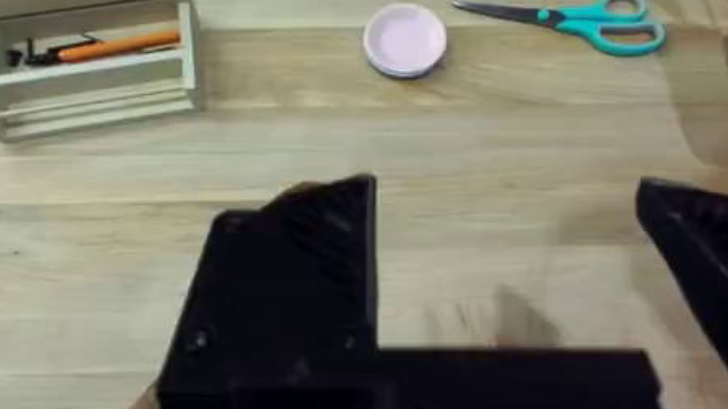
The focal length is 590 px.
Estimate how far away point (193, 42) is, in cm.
54.9
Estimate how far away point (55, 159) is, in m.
0.533
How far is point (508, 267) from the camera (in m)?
0.494
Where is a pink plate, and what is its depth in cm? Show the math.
Position in the image: (405, 34)
Edge pixels: (363, 40), (445, 40)
Apparent span = 445 - 363 = 82 px
Actual span ~ 8.0 cm
Depth = focal length * actual span / apparent span = 590 * 8.0 / 82 = 57.6 cm
